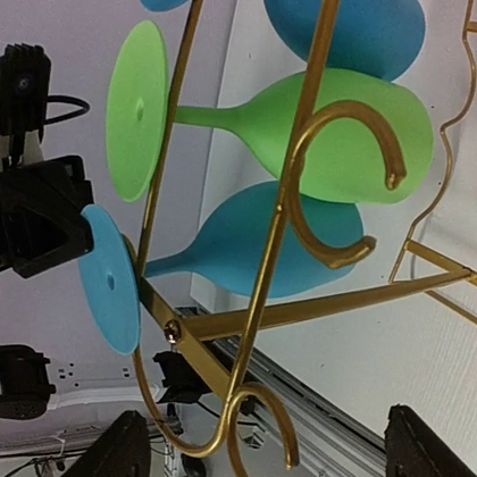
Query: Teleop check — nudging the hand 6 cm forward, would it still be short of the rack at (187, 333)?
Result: No
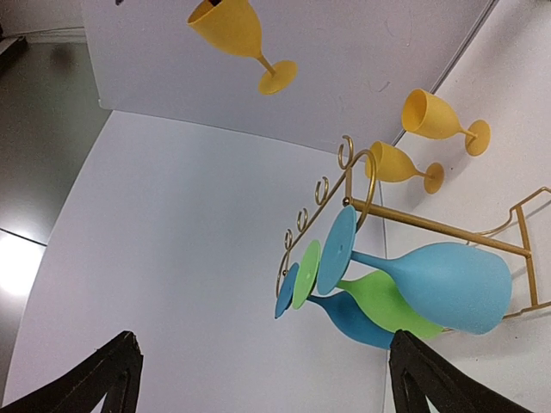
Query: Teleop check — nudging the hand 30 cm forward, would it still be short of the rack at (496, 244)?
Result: No
